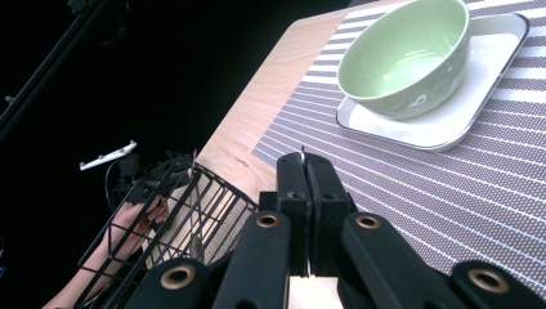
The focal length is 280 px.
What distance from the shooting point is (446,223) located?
218mm

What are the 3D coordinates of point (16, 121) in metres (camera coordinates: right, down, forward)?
(-0.797, -0.102, 0.864)

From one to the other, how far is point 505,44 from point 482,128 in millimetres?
90

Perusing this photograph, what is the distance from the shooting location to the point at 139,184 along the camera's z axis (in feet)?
1.502

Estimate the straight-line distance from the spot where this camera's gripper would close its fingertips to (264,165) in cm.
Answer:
31.9

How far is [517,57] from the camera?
24.7 cm

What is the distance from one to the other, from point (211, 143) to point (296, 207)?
553 millimetres

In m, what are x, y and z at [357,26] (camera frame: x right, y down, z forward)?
(0.138, -0.209, 0.454)

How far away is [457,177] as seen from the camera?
230 mm

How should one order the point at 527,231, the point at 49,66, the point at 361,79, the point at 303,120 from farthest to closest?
the point at 49,66, the point at 303,120, the point at 361,79, the point at 527,231

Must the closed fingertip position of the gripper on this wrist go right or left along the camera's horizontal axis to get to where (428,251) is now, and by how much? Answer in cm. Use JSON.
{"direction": "right", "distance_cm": 11.2}

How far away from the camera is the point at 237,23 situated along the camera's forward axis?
4.015ft

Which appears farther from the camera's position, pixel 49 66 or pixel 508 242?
pixel 49 66

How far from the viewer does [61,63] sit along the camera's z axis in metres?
0.891

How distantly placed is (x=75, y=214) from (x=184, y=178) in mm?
933

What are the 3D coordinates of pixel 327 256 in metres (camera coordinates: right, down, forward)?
(0.016, 0.030, 0.082)

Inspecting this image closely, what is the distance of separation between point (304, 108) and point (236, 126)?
0.184 meters

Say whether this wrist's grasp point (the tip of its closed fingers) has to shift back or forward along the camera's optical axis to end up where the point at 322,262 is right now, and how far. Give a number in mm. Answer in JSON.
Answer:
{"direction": "back", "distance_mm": 30}

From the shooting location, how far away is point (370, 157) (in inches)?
11.87

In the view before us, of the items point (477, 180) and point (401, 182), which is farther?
point (401, 182)

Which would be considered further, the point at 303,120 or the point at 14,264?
the point at 14,264

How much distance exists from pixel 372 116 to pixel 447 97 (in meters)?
0.081

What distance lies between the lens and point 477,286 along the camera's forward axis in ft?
0.169

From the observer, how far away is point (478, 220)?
205 mm

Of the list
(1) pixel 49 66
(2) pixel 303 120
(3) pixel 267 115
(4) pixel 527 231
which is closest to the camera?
(4) pixel 527 231

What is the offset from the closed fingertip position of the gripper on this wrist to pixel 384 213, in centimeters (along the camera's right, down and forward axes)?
(9.4, 4.8, 14.5)

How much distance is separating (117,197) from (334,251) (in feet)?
1.578
